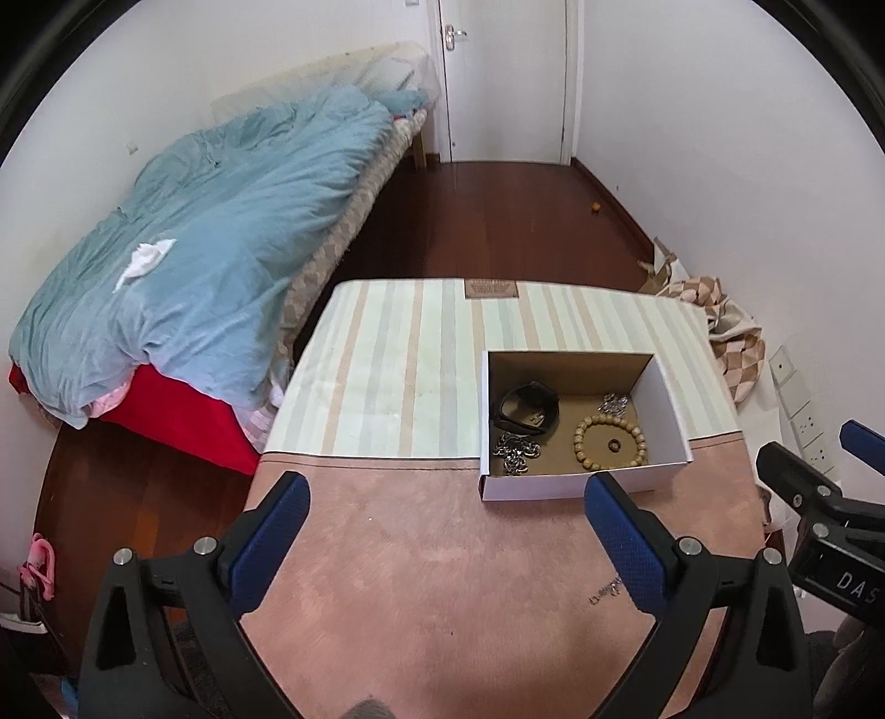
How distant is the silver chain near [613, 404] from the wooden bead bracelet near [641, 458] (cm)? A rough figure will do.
7
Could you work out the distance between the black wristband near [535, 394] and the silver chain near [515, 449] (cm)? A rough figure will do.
6
